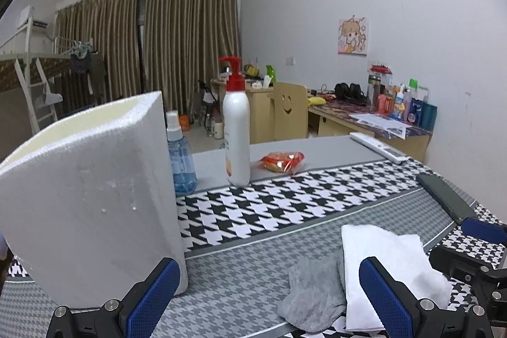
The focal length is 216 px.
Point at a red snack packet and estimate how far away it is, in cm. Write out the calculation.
Pixel: (281, 162)
Opposite edges: (259, 163), (301, 162)
Apparent size = √((301 − 259)² + (163 − 162)²) = 42 px
Physical size ≈ 7.7 cm
Distance from the camera = focal length × physical size ÷ apparent size = 216 × 7.7 ÷ 42 = 39.6 cm
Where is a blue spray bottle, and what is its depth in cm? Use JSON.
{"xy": [180, 158], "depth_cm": 29.4}
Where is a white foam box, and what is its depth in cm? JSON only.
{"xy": [88, 197], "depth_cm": 9.7}
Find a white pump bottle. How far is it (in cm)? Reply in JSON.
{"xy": [236, 127], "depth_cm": 29.1}
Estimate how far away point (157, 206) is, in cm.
12.3
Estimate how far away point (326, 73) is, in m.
1.524
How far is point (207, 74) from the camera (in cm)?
303.5
